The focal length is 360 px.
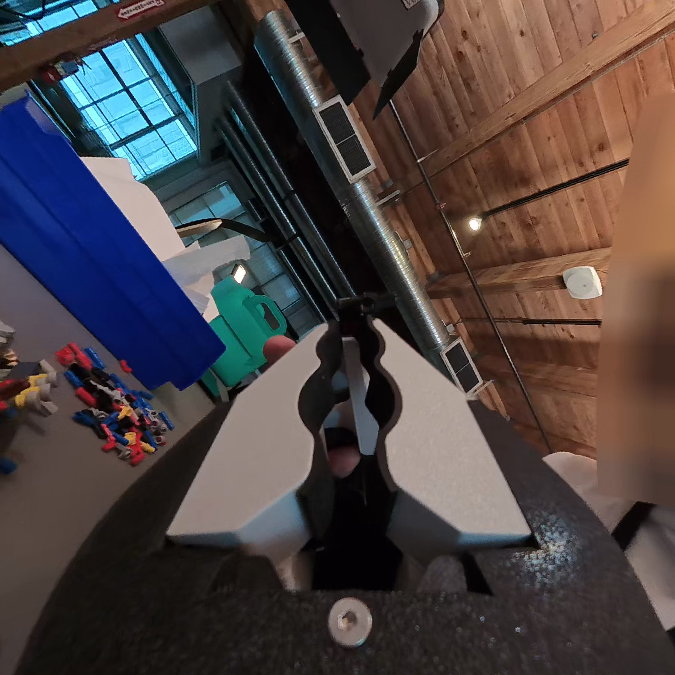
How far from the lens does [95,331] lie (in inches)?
15.92

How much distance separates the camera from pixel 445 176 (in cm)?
373.4

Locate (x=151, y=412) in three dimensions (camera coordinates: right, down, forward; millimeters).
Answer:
(-186, 79, 372)

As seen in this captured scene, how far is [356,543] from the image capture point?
184mm

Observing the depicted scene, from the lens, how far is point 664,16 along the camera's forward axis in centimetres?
166.7

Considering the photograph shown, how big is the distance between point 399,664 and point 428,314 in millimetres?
4097

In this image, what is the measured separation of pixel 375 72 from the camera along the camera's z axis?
79.4cm

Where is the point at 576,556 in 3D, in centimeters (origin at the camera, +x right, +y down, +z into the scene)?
(4.1, 3.7, 5.6)

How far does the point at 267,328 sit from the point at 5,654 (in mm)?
1276

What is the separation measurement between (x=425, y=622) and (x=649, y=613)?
3.5 centimetres

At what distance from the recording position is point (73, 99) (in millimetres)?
5343

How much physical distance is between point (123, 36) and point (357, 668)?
193.98 inches

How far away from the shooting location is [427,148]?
12.194 ft

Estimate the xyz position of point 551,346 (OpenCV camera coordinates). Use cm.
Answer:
(225.6, 12.0, 369.3)

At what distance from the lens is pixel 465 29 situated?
110.86 inches

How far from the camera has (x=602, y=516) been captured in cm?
29.0

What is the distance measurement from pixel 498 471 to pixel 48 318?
38.7 centimetres

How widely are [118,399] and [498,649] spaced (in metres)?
0.335
